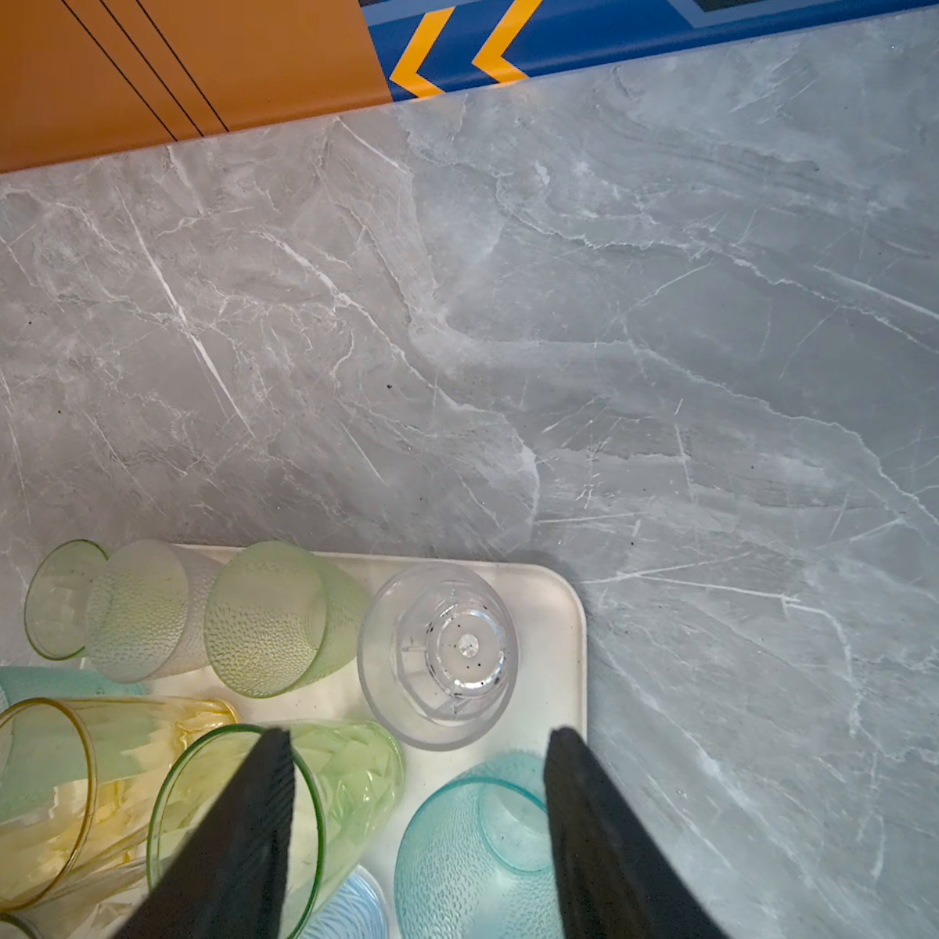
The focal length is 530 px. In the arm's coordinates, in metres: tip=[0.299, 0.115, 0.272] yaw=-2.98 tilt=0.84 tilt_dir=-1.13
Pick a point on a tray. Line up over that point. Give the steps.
Tray: at (546, 706)
Where the gripper would land: (542, 680)
Error right in the image ≈ 0.002 m
Error up in the image ≈ -0.013 m
Image right, in the arm's axes = (cos(yaw), sin(yaw)) = (cos(-2.98), sin(-2.98)) = (-0.987, -0.161)
Image up, in the arm's axes = (-sin(yaw), cos(yaw)) = (0.161, -0.987)
Move = error right * image right + error up * image up = 0.002 * (-0.987, -0.161) + (-0.013) * (0.161, -0.987) = (-0.004, 0.013) m
Target = tip + move = (0.299, 0.115) + (-0.004, 0.013) = (0.295, 0.128) m
Distance to move = sqrt((-0.004)^2 + 0.013^2) = 0.014 m
Lined up before the move (within 0.02 m)? 0.014 < 0.02, so yes
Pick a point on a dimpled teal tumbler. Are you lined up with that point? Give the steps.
Dimpled teal tumbler: at (473, 878)
Where the gripper would land: (542, 680)
Error right in the image ≈ -0.023 m
Error up in the image ≈ -0.065 m
Image right, in the arm's axes = (cos(yaw), sin(yaw)) = (cos(-2.98), sin(-2.98)) = (-0.987, -0.161)
Image up, in the arm's axes = (-sin(yaw), cos(yaw)) = (0.161, -0.987)
Move = error right * image right + error up * image up = -0.023 * (-0.987, -0.161) + (-0.065) * (0.161, -0.987) = (0.012, 0.068) m
Target = tip + move = (0.299, 0.115) + (0.012, 0.068) = (0.311, 0.183) m
Distance to move = sqrt(0.012^2 + 0.068^2) = 0.069 m
Lined up (within 0.02 m)? 0.069 >= 0.02, so no
